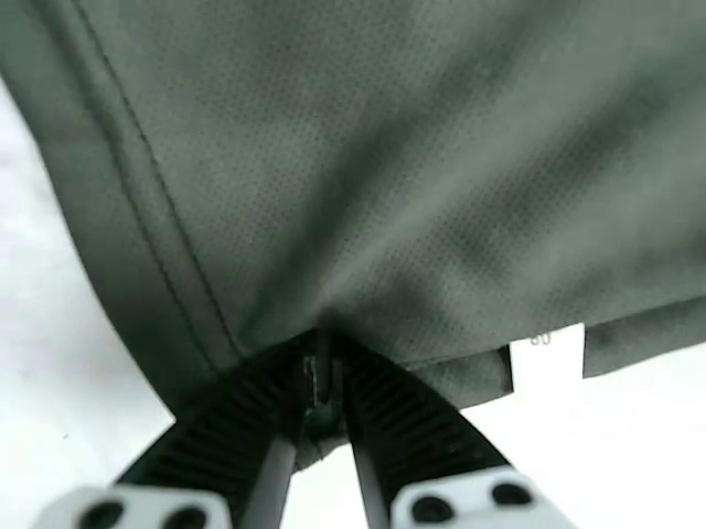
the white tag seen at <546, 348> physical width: 1.8 centimeters
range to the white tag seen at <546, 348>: 12.6 centimeters
